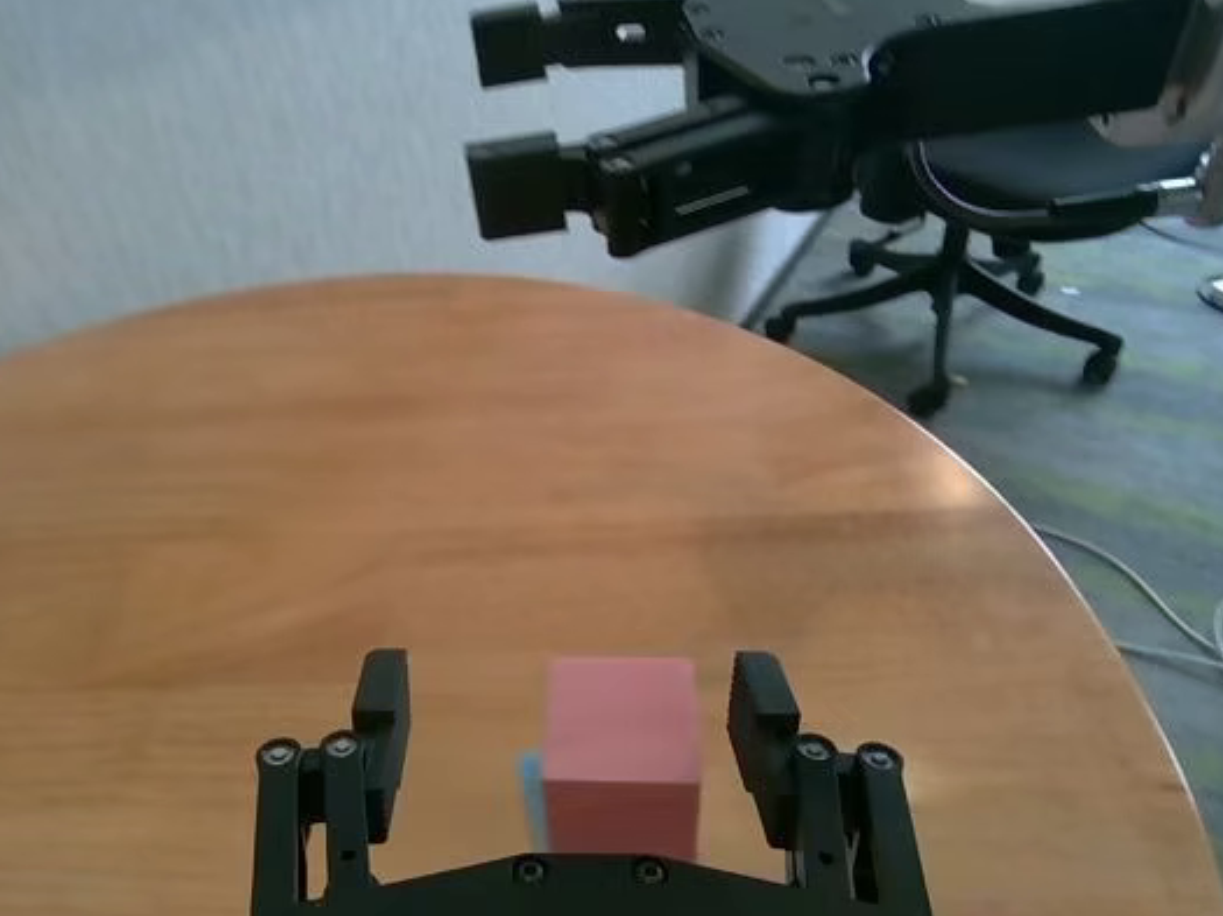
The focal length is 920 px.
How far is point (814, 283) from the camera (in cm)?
205.0
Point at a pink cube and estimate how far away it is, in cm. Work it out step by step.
Pixel: (623, 747)
Edge pixels: (541, 758), (700, 758)
Span in the image = 700 − 541 = 159 px
Actual span ≈ 3.0 cm
Depth = focal length × actual span ÷ span in the image = 920 × 3.0 ÷ 159 = 17.4 cm
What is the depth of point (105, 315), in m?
0.590
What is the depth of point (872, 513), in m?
0.351
